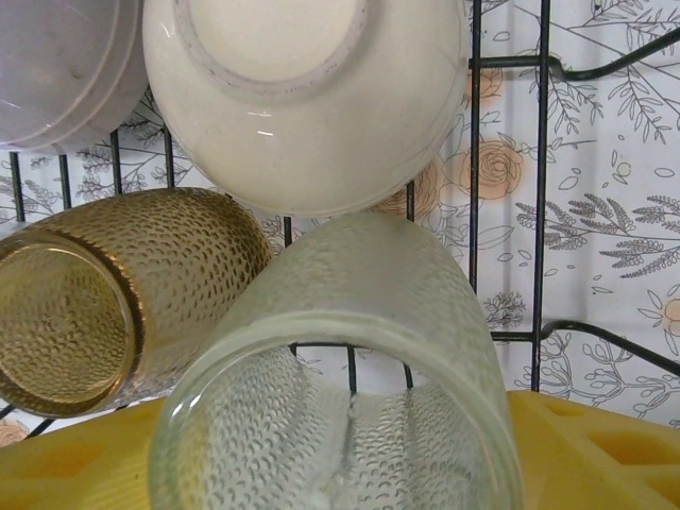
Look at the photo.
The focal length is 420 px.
### How far is the point at (x=277, y=445) from me, looking through this camera?
9.5 centimetres

### What is the depth value of the point at (x=581, y=204)?
18.3 centimetres

### For this image, determine the depth of the point at (x=48, y=428).
22.2 centimetres

### The point at (x=126, y=458) closer than the point at (x=264, y=491)? (Y/N)
Y

### From the camera, how far is the point at (x=371, y=310)?
6.3 centimetres

### Estimate the true distance between the point at (x=48, y=428) and the point at (x=581, y=204).
29.3 centimetres

